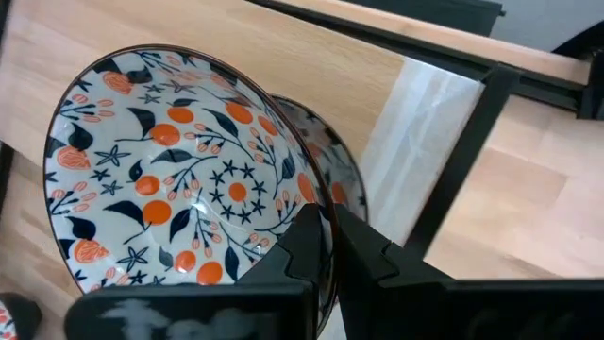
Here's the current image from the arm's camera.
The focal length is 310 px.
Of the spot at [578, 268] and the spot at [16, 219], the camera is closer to the spot at [578, 268].
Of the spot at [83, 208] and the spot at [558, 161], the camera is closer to the spot at [83, 208].
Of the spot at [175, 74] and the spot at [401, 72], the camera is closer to the spot at [175, 74].
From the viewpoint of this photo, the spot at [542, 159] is 28.3 cm away.
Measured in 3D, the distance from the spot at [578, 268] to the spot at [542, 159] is 10.5 cm.
